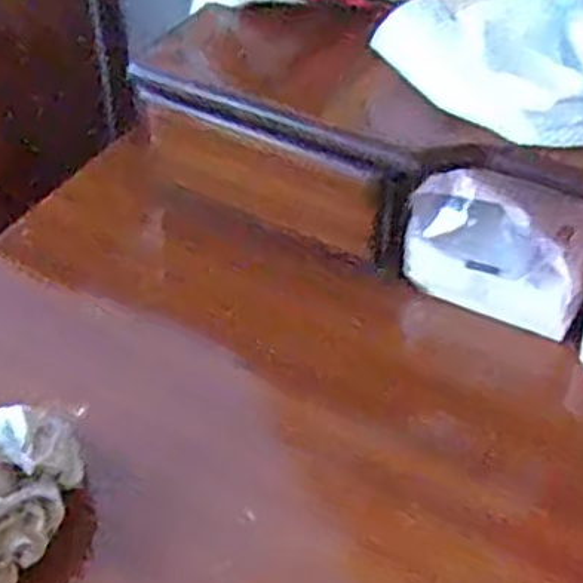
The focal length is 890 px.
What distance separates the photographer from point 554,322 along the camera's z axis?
1.637ft

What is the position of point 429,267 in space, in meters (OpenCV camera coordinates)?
(0.079, -0.013, 0.520)

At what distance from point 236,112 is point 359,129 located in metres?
0.074

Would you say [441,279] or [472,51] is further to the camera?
[441,279]

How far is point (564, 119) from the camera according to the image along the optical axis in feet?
1.498

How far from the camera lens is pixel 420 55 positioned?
0.477 metres

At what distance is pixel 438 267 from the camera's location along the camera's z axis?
51.7 cm

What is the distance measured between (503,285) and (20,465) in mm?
275

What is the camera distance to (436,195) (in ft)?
1.630

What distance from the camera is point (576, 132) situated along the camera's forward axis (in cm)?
45.9

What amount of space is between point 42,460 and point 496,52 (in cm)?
30.1

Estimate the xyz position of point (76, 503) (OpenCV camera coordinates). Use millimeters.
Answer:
(-112, 110, 455)

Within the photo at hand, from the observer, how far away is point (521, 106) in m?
0.457

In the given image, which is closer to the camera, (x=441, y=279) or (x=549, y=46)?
(x=549, y=46)

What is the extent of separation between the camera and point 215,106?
52.9 centimetres

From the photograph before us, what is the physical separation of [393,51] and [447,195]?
8.2cm

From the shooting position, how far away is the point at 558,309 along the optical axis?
19.48 inches

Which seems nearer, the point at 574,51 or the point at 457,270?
the point at 574,51

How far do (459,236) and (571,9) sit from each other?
0.419 feet

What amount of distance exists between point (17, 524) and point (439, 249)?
0.270 meters

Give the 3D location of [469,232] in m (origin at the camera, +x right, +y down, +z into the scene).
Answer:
(0.098, -0.032, 0.500)
